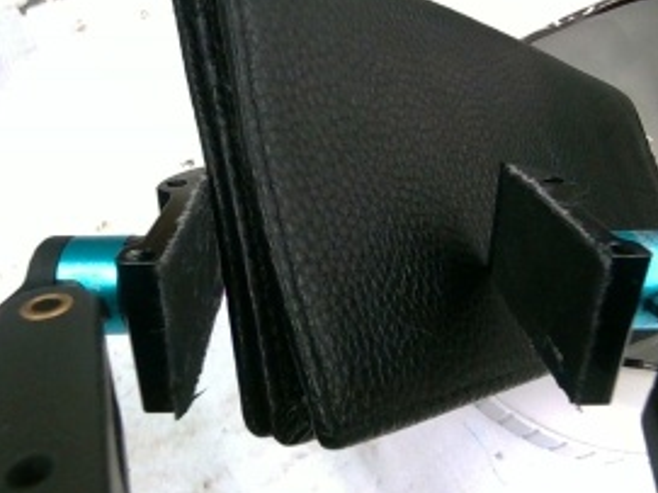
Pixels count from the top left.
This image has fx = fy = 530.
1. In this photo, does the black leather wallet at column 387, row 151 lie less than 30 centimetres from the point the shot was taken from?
yes
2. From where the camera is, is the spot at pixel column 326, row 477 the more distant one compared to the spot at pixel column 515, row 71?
yes
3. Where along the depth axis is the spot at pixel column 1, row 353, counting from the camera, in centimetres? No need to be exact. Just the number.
6
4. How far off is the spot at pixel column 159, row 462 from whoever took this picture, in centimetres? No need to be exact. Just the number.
20
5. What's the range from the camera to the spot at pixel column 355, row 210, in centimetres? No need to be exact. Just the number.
10
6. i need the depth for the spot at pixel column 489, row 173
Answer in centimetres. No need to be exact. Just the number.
13
